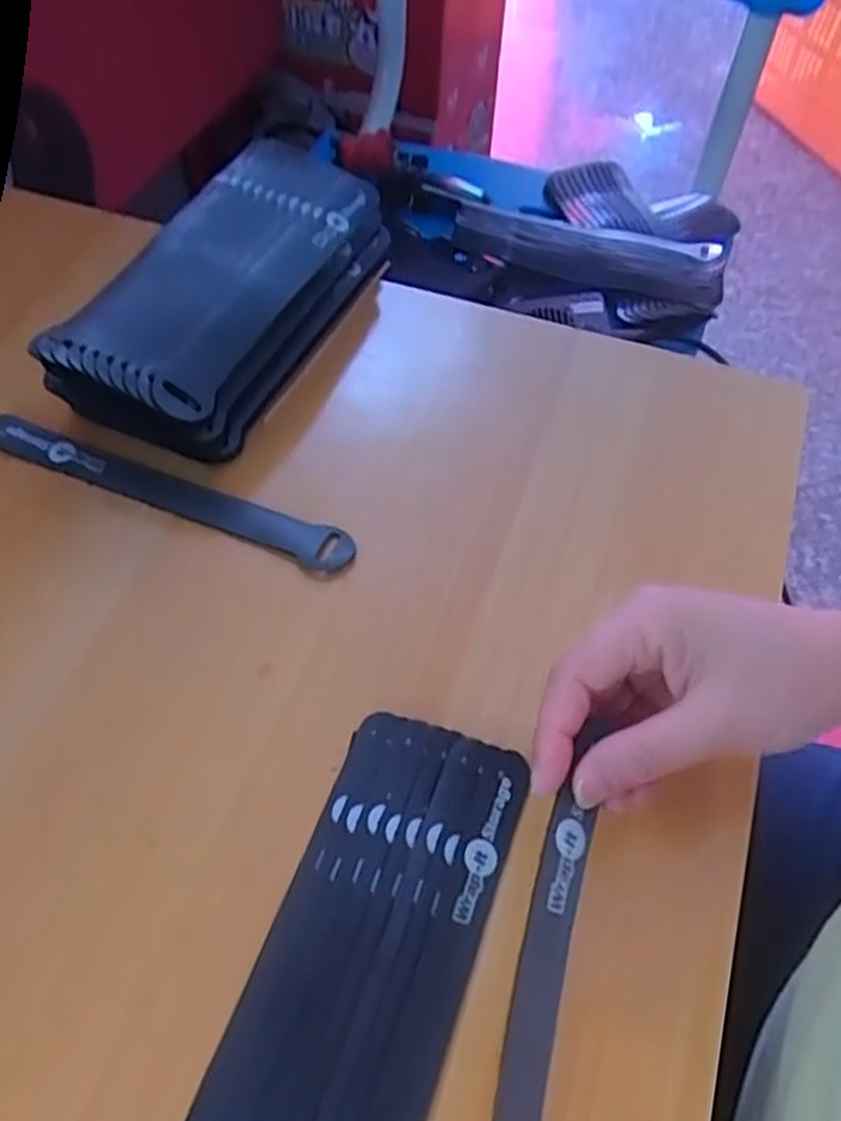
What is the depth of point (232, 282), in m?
0.445
